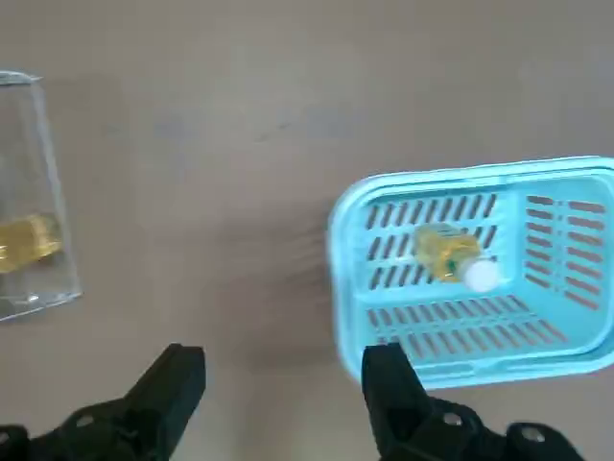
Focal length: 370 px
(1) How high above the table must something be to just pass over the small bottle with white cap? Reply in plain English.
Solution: It reaches 16.3 centimetres.
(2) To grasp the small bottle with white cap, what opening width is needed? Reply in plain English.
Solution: I'd estimate 6.5 centimetres.
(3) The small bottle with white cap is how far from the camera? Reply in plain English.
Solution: Roughly 44.1 centimetres.
